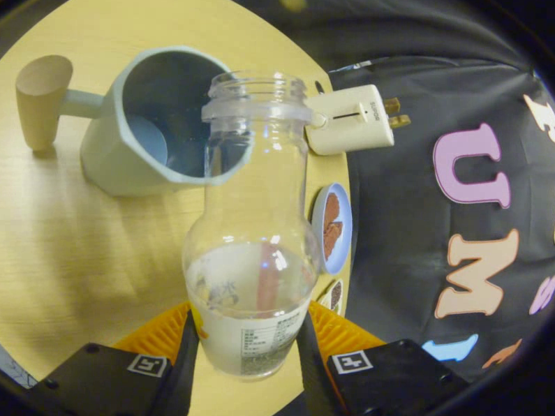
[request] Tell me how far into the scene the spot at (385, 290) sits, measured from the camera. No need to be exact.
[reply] 71 cm
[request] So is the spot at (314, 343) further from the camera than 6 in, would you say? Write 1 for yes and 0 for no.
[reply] 0
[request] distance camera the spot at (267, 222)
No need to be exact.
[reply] 9 cm
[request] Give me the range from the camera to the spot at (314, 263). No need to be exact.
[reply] 10 cm
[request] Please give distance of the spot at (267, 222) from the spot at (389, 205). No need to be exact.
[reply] 77 cm
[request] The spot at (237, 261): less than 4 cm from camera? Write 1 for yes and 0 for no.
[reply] 0
